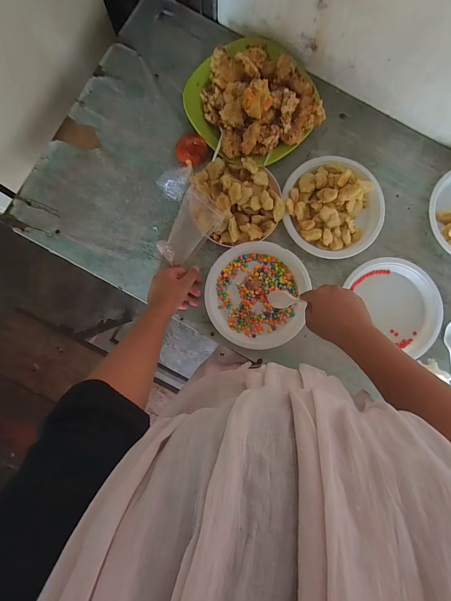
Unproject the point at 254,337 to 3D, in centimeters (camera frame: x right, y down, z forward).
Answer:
(5.7, 7.4, 57.9)

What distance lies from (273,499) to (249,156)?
1.858 ft

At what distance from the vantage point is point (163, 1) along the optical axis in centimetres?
61.9

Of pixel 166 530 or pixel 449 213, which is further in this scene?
pixel 449 213

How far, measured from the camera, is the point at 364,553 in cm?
14.5

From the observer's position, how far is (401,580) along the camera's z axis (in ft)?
0.45

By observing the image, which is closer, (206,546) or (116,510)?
(206,546)

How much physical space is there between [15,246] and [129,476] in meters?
1.58

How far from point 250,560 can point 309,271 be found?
514 mm

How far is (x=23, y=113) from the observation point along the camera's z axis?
602 mm

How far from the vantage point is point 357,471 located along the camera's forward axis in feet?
0.59

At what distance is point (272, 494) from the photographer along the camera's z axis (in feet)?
0.56

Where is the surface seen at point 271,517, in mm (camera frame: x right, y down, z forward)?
(26, 120, 161)

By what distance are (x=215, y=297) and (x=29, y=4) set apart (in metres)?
0.65

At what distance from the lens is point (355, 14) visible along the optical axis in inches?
19.18

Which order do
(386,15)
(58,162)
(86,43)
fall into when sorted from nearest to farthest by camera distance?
(386,15) → (58,162) → (86,43)

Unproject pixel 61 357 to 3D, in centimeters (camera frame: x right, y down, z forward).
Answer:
(-45.1, 15.5, 79.8)

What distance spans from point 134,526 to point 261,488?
0.244ft

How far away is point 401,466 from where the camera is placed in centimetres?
18.1

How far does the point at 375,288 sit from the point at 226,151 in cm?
40.5

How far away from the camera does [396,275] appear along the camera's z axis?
0.59 metres

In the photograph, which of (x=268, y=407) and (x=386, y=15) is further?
(x=386, y=15)

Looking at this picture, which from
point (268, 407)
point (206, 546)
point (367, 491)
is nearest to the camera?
point (206, 546)
